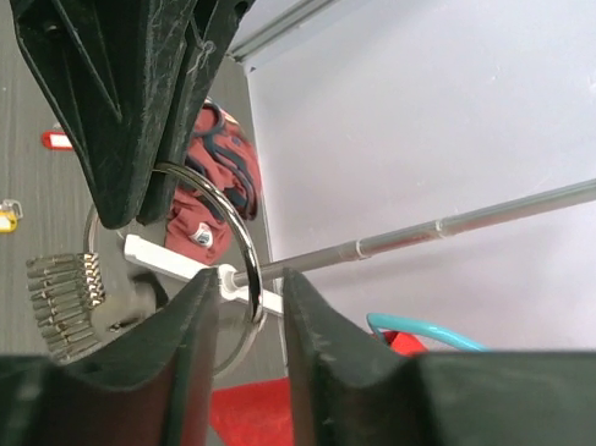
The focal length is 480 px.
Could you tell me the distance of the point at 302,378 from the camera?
0.089 m

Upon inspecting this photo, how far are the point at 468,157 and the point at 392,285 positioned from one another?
229mm

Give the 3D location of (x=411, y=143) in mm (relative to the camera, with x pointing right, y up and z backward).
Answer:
(184, 130, -801)

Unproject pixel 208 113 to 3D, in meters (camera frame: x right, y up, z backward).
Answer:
(-0.139, 0.171, -0.735)

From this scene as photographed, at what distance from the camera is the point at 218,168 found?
28.29 inches

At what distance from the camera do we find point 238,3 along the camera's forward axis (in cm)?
15.4

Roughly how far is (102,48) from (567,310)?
664mm

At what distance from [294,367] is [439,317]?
2.200 ft

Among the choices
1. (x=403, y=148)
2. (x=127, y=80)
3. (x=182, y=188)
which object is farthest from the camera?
(x=403, y=148)

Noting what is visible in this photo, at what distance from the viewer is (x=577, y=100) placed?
680 mm

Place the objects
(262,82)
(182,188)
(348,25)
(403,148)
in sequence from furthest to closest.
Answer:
(262,82) > (348,25) > (403,148) > (182,188)

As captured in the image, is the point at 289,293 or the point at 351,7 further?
the point at 351,7

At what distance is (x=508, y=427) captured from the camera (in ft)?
0.108

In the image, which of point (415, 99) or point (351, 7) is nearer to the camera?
point (415, 99)

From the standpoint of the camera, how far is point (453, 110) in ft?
2.532

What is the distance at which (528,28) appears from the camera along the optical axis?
2.395 feet

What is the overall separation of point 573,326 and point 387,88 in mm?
462

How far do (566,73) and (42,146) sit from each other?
70.5 cm

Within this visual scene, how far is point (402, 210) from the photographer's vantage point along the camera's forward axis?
31.15 inches

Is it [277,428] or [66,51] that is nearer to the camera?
[66,51]

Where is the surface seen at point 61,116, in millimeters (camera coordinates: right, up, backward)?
(-82, 37, -159)

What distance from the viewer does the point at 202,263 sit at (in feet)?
2.333

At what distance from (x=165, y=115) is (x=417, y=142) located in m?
0.693
